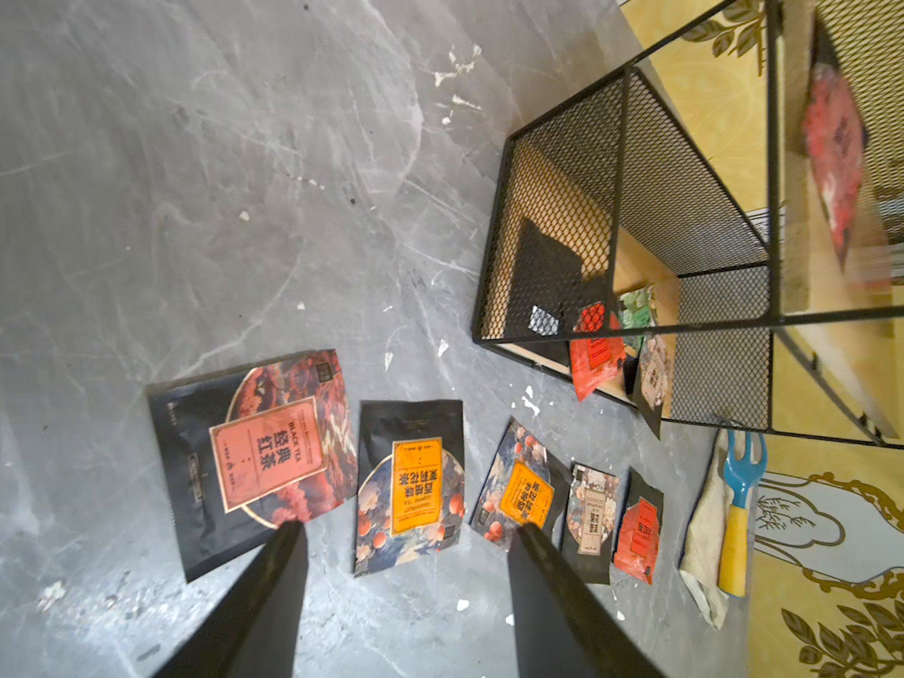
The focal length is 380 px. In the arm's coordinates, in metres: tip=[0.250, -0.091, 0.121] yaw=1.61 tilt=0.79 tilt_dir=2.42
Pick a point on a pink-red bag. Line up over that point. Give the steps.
Pink-red bag: pixel (268, 452)
Going straight down, the gripper lands at: (271, 451)
Gap right in the picture ≈ -0.002 m
Gap up in the picture ≈ 0.000 m
Picture right, in the arm's axes = (cos(yaw), sin(yaw)) = (cos(1.61), sin(1.61)) = (-0.039, 0.999)
Picture up, in the arm's axes = (-sin(yaw), cos(yaw)) = (-0.999, -0.039)
Move = gap right · picture right + gap up · picture up = -0.002 · (-0.039, 0.999) + 0.000 · (-0.999, -0.039) = (0.000, -0.002) m
Target = tip + move = (0.250, -0.091) + (0.000, -0.002) = (0.250, -0.093) m
Distance to move = √(0.000² + (-0.002)²) = 0.002 m
Lined up already (within 0.02 m)? 0.002 < 0.02, so yes
